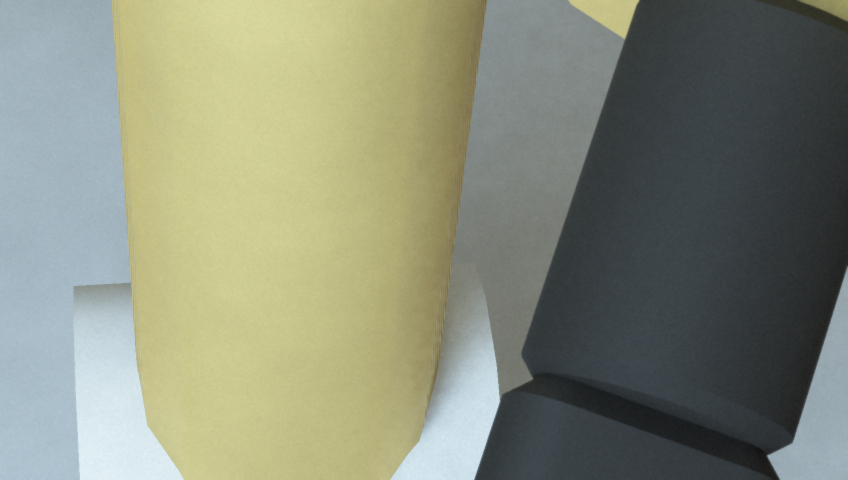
Q: Nearer to camera: the surface at 347,254, or the surface at 765,197?
A: The surface at 765,197.
Q: Can you tell how far the surface at 212,91 is from the camera, in inches? No need to be exact.
A: Approximately 22 in.
Q: Checking: how far is the surface at 678,156 from my camera right now, in inches? No need to be exact.
A: Approximately 17 in.
Q: Assess if the surface at 313,128 is at a larger distance from the camera than the surface at 553,208. (yes/no)
A: No.
